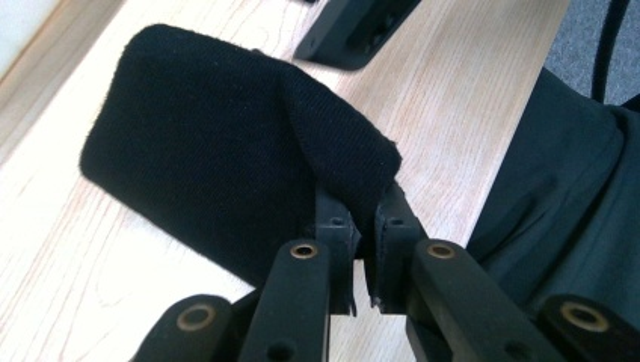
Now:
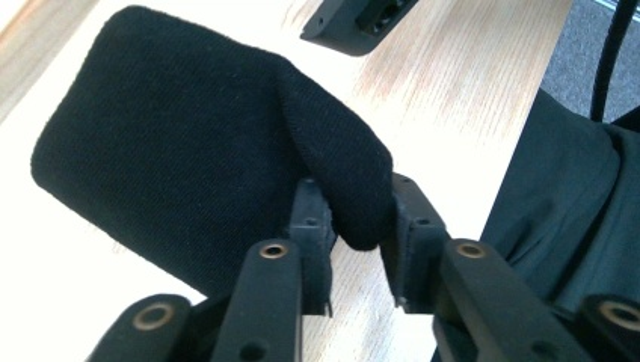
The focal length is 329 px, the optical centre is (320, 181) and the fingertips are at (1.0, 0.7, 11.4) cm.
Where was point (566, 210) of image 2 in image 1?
[570, 185]
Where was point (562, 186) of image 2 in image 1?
[566, 162]
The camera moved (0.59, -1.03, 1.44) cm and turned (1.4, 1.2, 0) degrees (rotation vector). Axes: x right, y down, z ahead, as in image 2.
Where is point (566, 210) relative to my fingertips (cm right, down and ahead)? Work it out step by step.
Same point in image 1: (570, 185)
Lens distortion: small
With the camera's turn undone = (570, 185) rotated by (-1.4, -1.2, 0) degrees = (559, 193)
Disparity in y = 193 - 210 = -17 px
Pixels from centre = 193 - 181 = 12 px
Depth = (focal length · move down - pixels from centre · move ahead) / disparity = (329 · (-1.03) - 12 · 1.44) / (-17) = (-338.87 - 17.28) / (-17) = -356.15 / (-17) = 20.9 cm
Right of the camera ≈ 15.9 cm
Down from the camera ≈ 1.9 cm
Offset = (right, down, depth) - fingertips = (15.9, 1.9, 20.9) - (1.0, 0.7, 11.4) = (14.9, 1.2, 9.5) cm
Between the fingers? no
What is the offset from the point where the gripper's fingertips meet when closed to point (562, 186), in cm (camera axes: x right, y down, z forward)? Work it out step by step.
Same point in image 1: (566, 162)
Lens distortion: small
With the camera's turn undone = (566, 162) rotated by (-1.4, -1.2, 0) degrees = (555, 170)
Disparity in y = 170 - 186 = -16 px
Pixels from centre = 170 - 181 = -11 px
Depth = (focal length · move down - pixels from centre · move ahead) / disparity = (329 · (-1.03) - (-11) · 1.44) / (-16) = (-338.87 - (-15.84)) / (-16) = -323.03 / (-16) = 20.2 cm
Right of the camera = (x - centre x) · depth / focal length = (562 - 320) · 20.2 / 329 = 14.9 cm
Down from the camera = (y - centre y) · depth / focal length = (186 - 181) · 20.2 / 329 = 0.3 cm
Offset = (right, down, depth) - fingertips = (14.9, 0.3, 20.2) - (1.0, 0.7, 11.4) = (13.9, -0.4, 8.8) cm
Between the fingers? no
